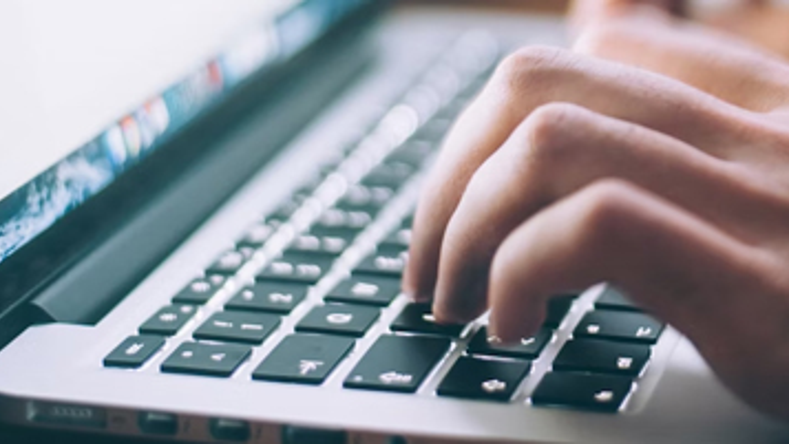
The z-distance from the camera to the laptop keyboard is 33.6cm.
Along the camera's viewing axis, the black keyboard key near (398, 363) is 30.7cm out.
